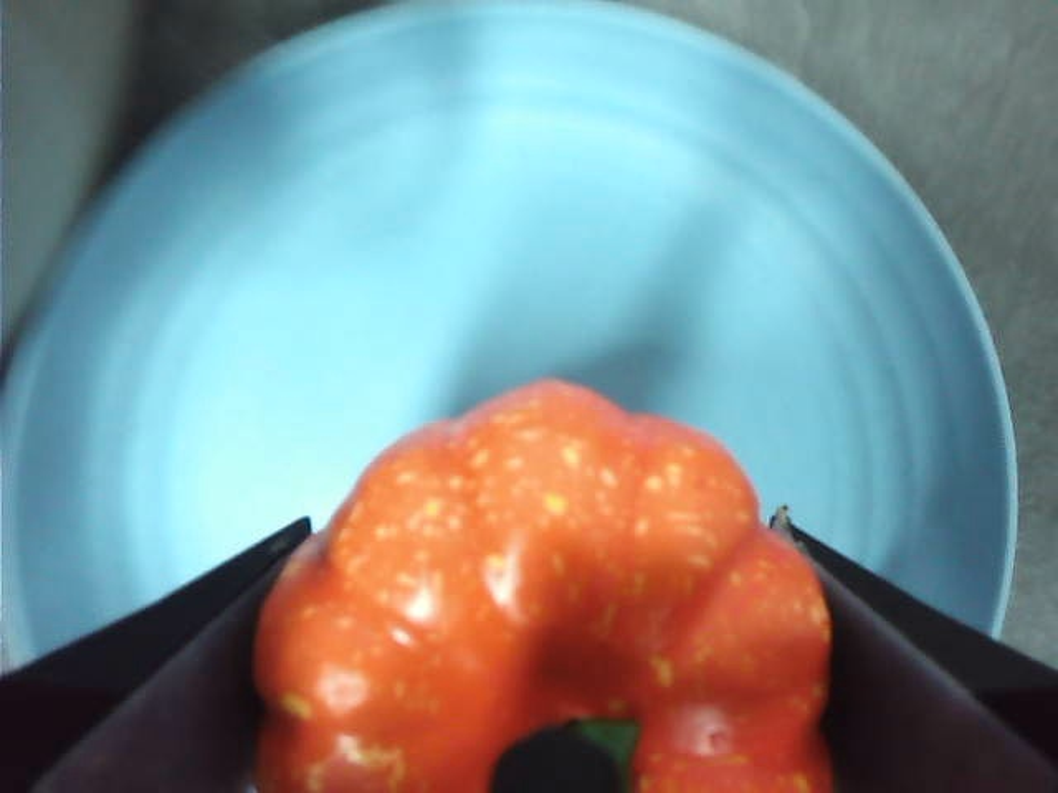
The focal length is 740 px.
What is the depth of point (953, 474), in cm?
16.0
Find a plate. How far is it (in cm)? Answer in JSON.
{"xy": [498, 217], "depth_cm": 17.7}
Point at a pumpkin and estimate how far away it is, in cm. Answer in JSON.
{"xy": [546, 597], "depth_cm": 8.2}
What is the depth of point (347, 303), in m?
0.176
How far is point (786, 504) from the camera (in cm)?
17.4
